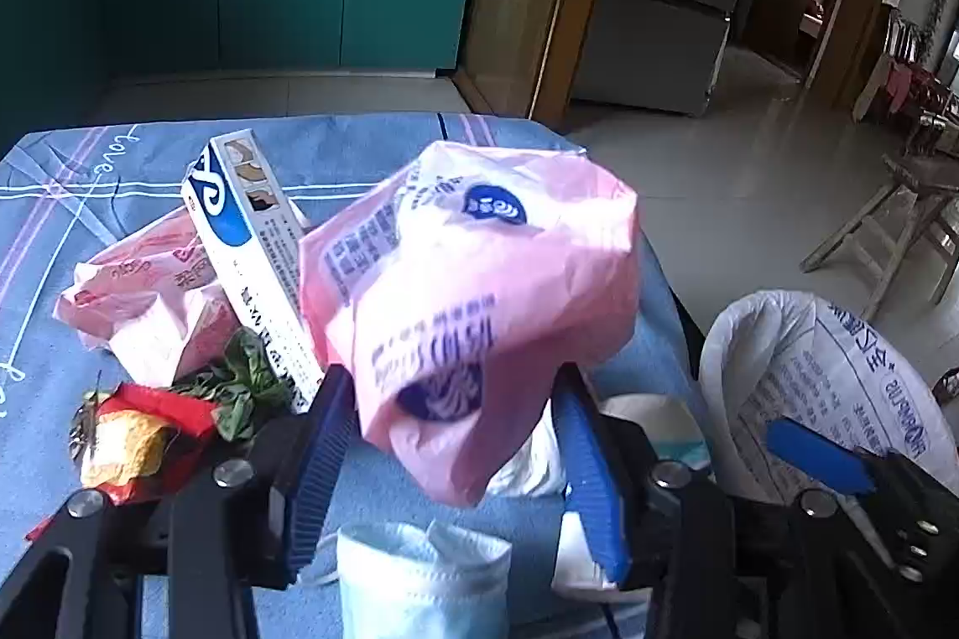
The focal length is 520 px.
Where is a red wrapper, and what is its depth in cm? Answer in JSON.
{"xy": [137, 448], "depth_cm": 16.6}
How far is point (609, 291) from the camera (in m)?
0.107
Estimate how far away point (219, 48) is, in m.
1.555
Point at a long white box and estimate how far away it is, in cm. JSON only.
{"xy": [254, 262], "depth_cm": 21.4}
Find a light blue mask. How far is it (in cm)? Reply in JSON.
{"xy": [422, 624], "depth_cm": 12.5}
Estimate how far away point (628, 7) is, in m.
1.633
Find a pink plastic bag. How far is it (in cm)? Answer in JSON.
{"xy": [472, 303], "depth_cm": 10.1}
